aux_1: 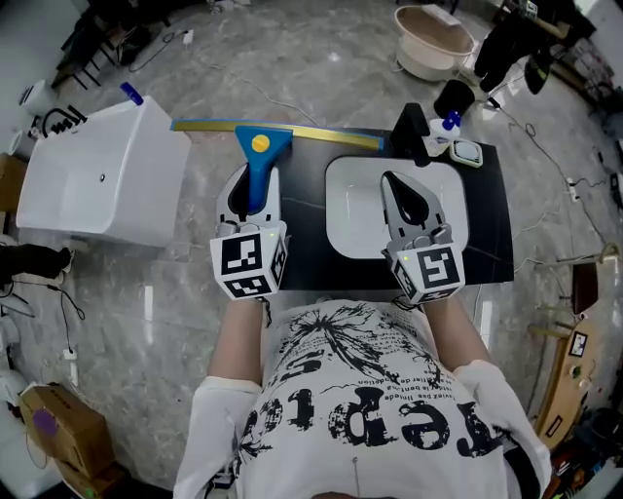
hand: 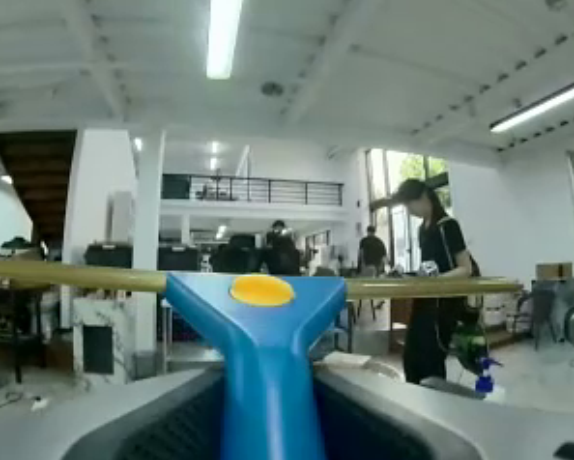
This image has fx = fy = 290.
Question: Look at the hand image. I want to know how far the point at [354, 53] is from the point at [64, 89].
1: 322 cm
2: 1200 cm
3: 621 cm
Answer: 1

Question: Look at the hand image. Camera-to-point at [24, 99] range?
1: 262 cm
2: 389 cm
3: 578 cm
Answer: 1

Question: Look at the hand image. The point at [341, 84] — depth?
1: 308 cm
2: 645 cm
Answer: 1

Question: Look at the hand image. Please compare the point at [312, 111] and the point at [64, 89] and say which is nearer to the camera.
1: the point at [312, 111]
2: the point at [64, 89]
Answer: 2

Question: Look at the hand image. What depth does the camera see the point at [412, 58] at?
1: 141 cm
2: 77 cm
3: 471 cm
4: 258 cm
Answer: 4

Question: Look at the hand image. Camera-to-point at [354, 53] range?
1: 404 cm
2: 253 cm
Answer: 2

